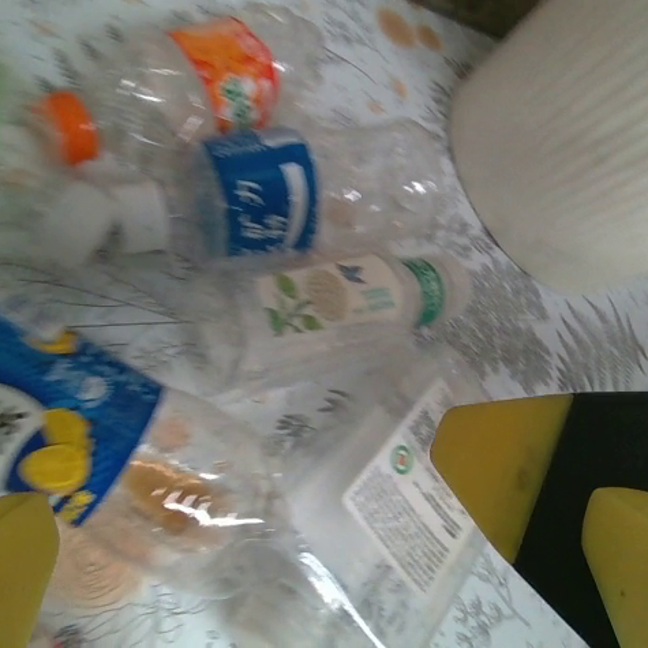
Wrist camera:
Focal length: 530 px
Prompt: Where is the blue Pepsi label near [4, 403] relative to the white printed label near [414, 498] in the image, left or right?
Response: left

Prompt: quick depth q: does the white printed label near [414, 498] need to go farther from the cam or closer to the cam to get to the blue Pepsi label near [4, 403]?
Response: closer

